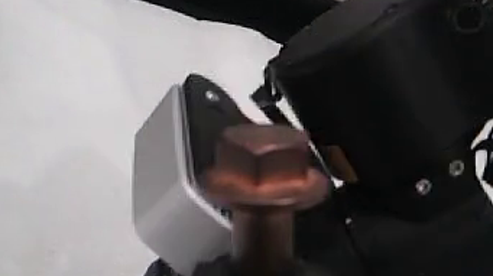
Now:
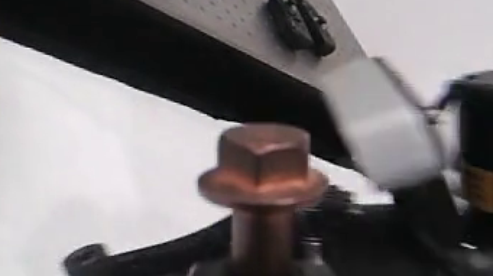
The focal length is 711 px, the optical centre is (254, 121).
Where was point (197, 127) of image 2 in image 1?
[179, 28]
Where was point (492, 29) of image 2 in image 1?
out of view
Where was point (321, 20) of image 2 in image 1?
out of view
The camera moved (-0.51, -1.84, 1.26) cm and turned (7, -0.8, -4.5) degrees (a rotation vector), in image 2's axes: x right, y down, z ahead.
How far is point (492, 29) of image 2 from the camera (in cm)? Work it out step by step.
In image 1: out of view, so can't triangulate
Depth by eye ≈ 97.6 cm
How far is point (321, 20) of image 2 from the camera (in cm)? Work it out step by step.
In image 1: out of view, so can't triangulate
Depth by eye ≈ 96.3 cm
